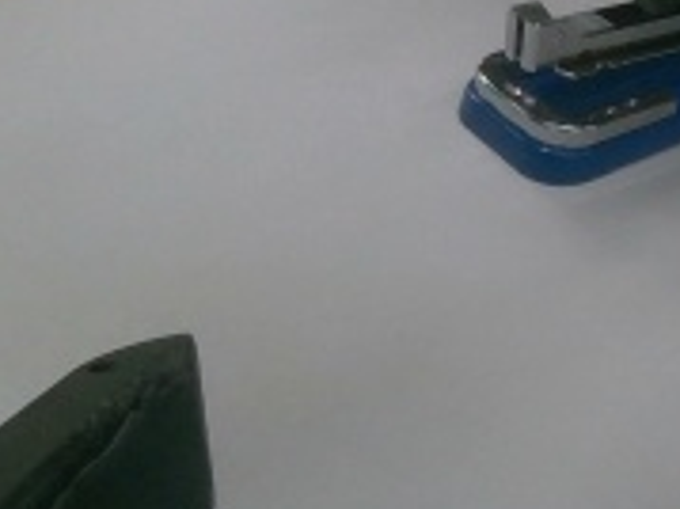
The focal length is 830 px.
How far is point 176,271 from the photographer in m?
0.224

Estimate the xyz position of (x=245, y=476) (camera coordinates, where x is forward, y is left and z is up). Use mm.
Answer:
(173, 19, -46)

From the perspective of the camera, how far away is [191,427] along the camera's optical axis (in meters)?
0.092

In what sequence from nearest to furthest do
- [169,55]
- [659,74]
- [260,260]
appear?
[260,260], [659,74], [169,55]

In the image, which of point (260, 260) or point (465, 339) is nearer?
point (465, 339)

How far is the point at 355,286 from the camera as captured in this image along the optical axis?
0.214 metres

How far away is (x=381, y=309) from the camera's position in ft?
0.677

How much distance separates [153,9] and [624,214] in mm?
205

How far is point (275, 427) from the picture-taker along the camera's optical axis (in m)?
0.182

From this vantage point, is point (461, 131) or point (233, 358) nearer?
point (233, 358)

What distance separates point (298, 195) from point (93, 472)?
0.173 meters

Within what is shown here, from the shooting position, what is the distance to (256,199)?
24.5 cm

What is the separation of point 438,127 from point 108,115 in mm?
105

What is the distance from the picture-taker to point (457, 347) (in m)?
0.194

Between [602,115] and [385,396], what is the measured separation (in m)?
0.112

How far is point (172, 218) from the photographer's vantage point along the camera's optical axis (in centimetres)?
24.1

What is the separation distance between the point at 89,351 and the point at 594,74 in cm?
15.8

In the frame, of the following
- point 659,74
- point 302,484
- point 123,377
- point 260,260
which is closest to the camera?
point 123,377

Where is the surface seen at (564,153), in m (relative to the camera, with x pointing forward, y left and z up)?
(0.236, -0.065, 0.030)

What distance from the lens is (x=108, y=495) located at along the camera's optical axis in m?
0.077

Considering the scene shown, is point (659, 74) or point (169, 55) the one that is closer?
point (659, 74)

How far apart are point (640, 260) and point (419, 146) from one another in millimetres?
80

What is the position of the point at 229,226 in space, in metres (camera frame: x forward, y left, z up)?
(0.237, 0.029, 0.007)
